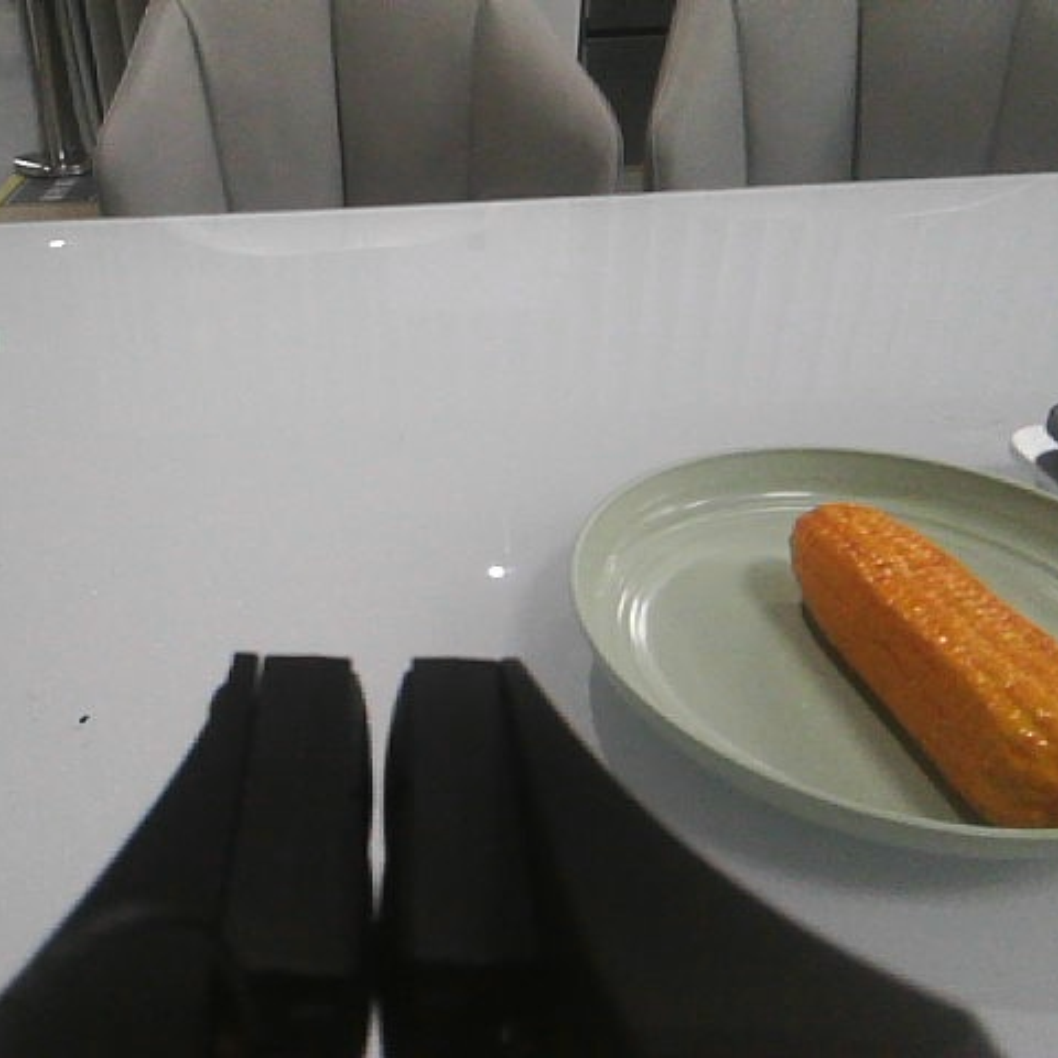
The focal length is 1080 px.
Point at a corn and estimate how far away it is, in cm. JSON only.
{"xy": [979, 684], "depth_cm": 28.8}
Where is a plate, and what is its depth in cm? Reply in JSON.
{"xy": [684, 585], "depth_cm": 38.8}
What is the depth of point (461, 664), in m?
0.112
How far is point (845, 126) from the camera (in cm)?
111.6
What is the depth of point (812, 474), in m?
0.429
